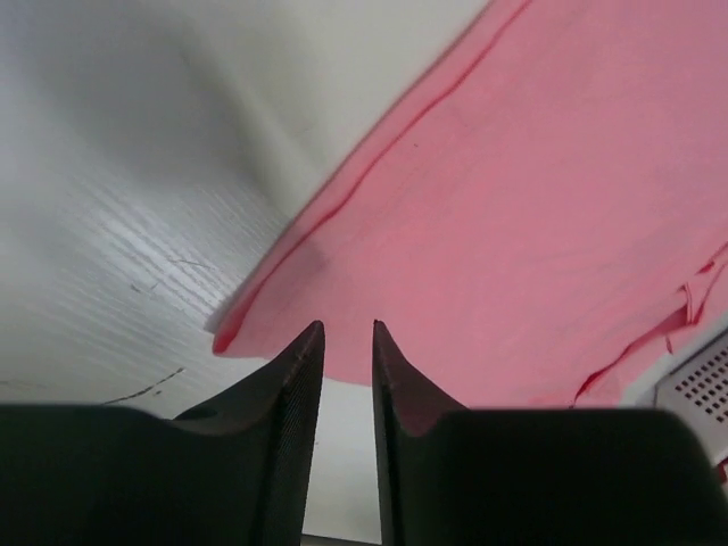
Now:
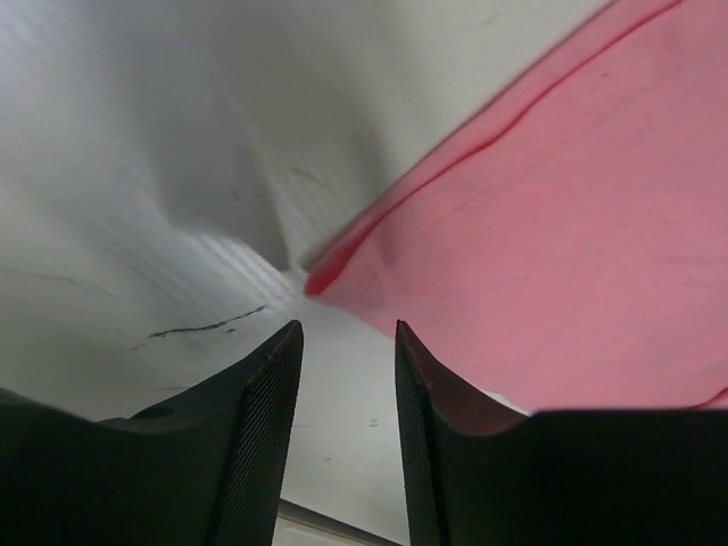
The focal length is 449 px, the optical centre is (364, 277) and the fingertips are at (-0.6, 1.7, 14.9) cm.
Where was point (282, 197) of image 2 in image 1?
[176, 281]
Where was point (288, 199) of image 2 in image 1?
[181, 282]
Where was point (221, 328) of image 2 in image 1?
[149, 392]
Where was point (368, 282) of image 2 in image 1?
[264, 334]
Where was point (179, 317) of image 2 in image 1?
[109, 391]
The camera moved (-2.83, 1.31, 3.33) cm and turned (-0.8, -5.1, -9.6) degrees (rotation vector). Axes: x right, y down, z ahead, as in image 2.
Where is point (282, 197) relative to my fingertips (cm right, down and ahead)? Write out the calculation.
Match in image 1: (176, 281)
Lens distortion: small
Without the rotation = (176, 281) rotated by (0.8, 5.1, 9.6) degrees = (224, 248)
Parallax in x = 224 − 282 = -58 px
Pixels from centre = 224 − 364 = -140 px
Depth = (focal length × move right − pixels from centre × move ahead) / parallax = (449 × (-2.83) − (-140) × 3.33) / (-58) = (-1270.67 − (-466.2)) / (-58) = -804.47 / (-58) = 13.9 cm
Right of the camera = (x − centre x) × depth / focal length = (282 − 364) × 13.9 / 449 = -2.5 cm
Down from the camera = (y − centre y) × depth / focal length = (197 − 277) × 13.9 / 449 = -2.5 cm
Offset = (right, down, depth) − fingertips = (-2.5, -2.5, 13.9) − (-0.6, 1.7, 14.9) = (-1.9, -4.2, -1.0) cm
Would the fingertips close on that exact spot? no
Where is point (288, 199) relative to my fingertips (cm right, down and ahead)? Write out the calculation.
Match in image 1: (181, 282)
Lens distortion: small
Without the rotation = (181, 282) rotated by (0.8, 5.1, 9.6) degrees = (228, 249)
Parallax in x = 228 − 288 = -60 px
Pixels from centre = 228 − 364 = -136 px
Depth = (focal length × move right − pixels from centre × move ahead) / parallax = (449 × (-2.83) − (-136) × 3.33) / (-60) = (-1270.67 − (-452.88)) / (-60) = -817.79 / (-60) = 13.6 cm
Right of the camera = (x − centre x) × depth / focal length = (288 − 364) × 13.6 / 449 = -2.3 cm
Down from the camera = (y − centre y) × depth / focal length = (199 − 277) × 13.6 / 449 = -2.4 cm
Offset = (right, down, depth) − fingertips = (-2.3, -2.4, 13.6) − (-0.6, 1.7, 14.9) = (-1.7, -4.1, -1.3) cm
Would the fingertips close on that exact spot? no
